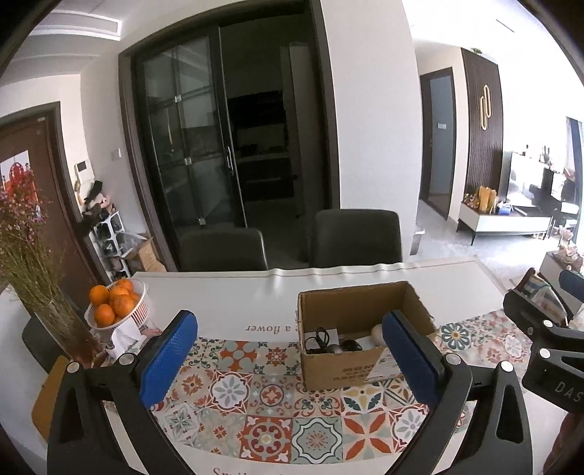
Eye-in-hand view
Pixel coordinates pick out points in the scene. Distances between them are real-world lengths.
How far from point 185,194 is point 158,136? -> approx. 0.6 m
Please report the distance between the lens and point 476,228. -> approx. 1.9 m
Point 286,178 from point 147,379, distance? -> approx. 3.5 m
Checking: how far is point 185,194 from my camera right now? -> approx. 1.7 m
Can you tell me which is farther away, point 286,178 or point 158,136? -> point 286,178
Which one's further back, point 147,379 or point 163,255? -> point 163,255
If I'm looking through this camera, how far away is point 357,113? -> approx. 1.2 m
